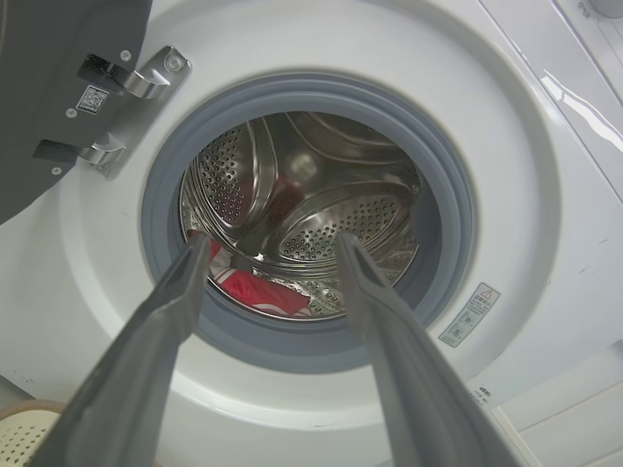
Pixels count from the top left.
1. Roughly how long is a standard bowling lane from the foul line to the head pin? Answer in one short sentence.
It is about 18 metres, or 60 feet, long.
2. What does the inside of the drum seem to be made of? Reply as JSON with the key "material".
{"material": "metal"}
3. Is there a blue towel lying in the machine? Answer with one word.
No
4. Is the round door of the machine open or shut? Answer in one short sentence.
The door is open.
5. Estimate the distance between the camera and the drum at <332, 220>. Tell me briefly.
I'd say 75.7 cm.
